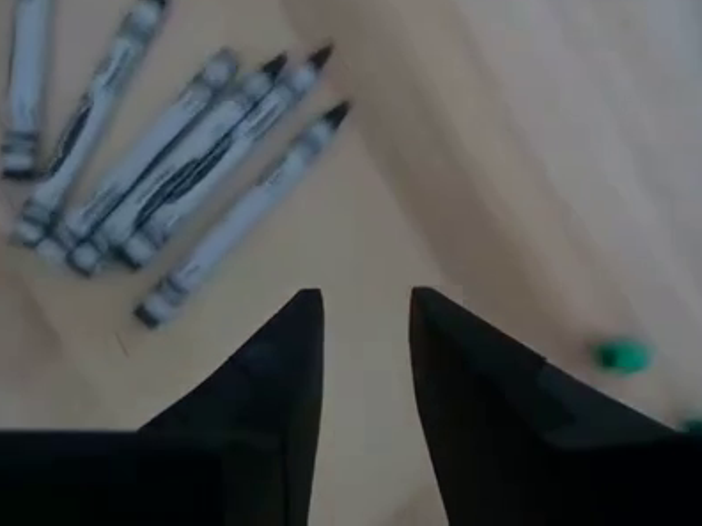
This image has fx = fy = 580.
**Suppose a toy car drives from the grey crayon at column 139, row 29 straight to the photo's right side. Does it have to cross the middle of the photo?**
yes

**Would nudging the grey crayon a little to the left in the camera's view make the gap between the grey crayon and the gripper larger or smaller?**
larger

